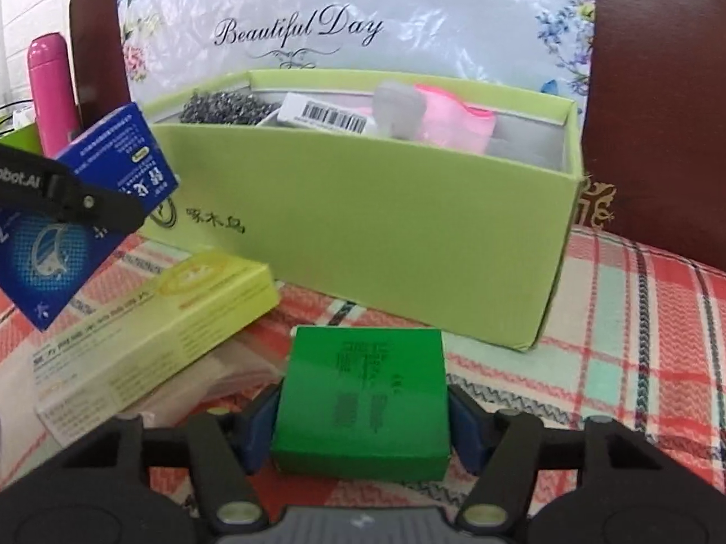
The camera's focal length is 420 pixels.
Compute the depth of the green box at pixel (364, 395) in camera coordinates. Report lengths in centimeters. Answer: 12.7
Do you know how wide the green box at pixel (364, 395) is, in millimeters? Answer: 51
